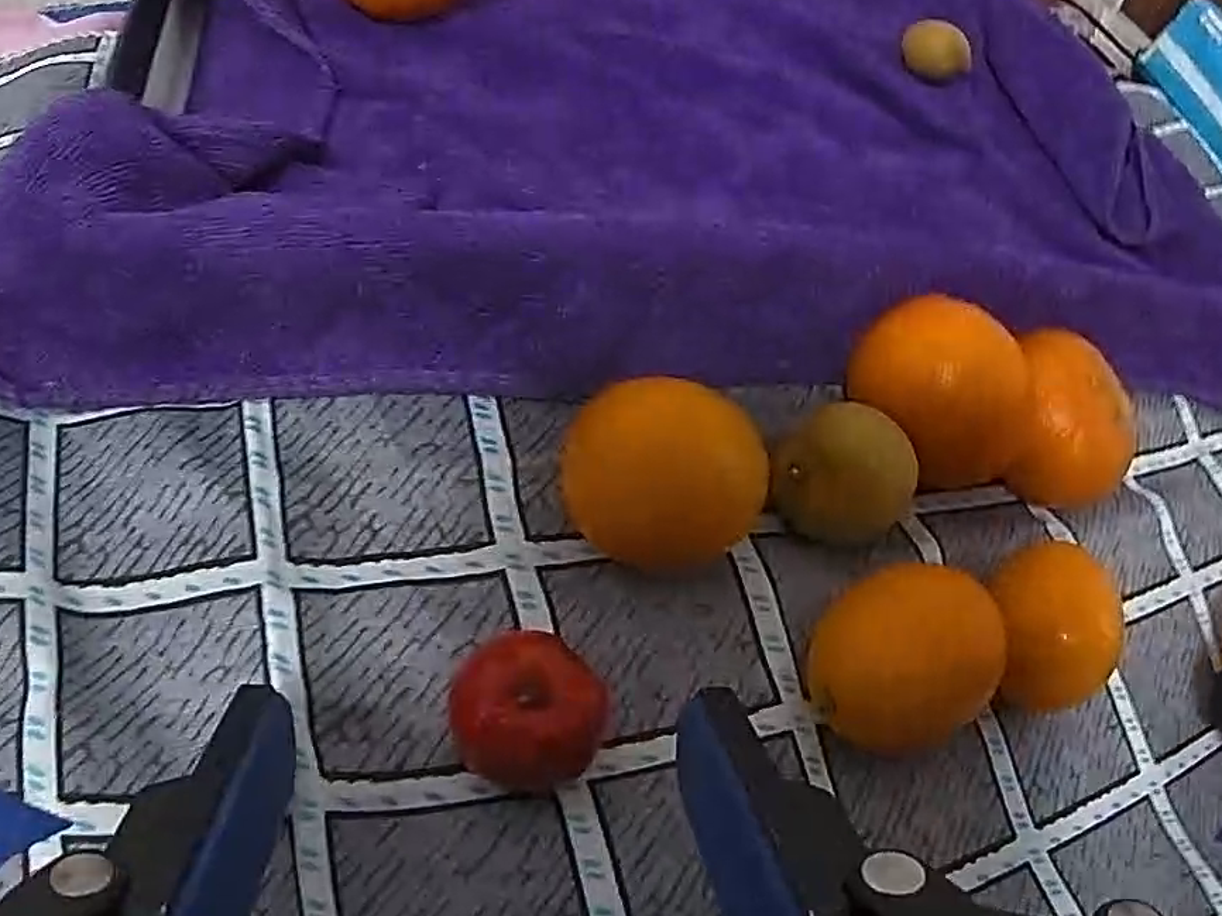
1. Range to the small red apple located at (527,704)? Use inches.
Around 4.7 in.
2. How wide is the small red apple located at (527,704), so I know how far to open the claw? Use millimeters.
Something like 23 mm.
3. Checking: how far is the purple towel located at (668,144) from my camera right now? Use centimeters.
Approximately 20.9 cm.
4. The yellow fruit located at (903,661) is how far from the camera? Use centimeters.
12.3 cm or so.
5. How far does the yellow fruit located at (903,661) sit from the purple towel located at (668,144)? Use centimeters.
Straight line: 14.5 cm.
